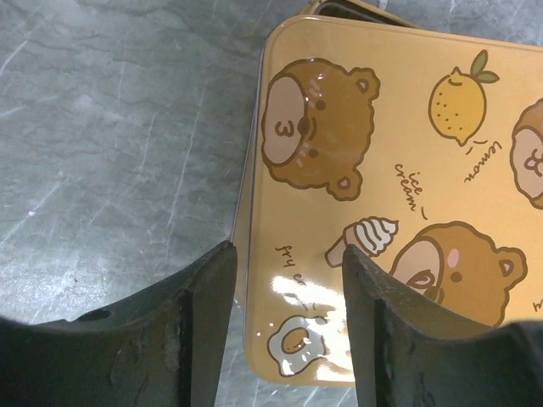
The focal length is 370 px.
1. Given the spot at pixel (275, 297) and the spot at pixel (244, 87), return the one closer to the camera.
The spot at pixel (275, 297).
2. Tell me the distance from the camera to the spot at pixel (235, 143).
228 mm.
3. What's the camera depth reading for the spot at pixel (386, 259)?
165 mm.
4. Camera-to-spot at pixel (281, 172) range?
159 mm.
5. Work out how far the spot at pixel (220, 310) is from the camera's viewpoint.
120 mm.
